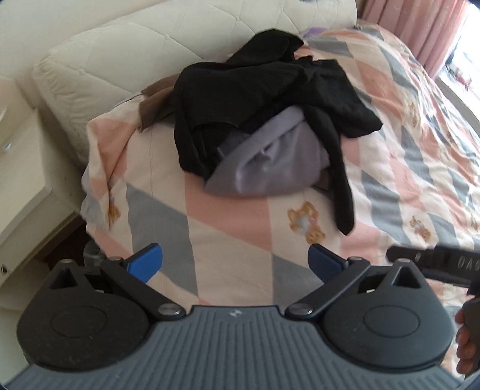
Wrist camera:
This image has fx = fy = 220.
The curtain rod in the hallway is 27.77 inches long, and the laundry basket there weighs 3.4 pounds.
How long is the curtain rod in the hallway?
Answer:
27.77 inches
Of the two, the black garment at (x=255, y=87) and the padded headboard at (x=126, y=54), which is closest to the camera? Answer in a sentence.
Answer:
In the depth comparison of the black garment at (x=255, y=87) and the padded headboard at (x=126, y=54), the closer one is the black garment.
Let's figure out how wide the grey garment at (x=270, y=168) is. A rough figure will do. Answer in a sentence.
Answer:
A grasp on the grey garment at (x=270, y=168) requires a jaw opening of about 0.10 m.
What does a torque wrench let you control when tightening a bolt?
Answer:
It lets you control how much turning force is applied to the bolt.
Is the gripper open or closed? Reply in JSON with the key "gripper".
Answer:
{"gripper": "open"}
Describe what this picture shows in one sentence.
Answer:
A robot gripper is held over a bed with a patterned pink, grey and white cover, where a pile of black and grey clothes lies near a padded cream headboard.
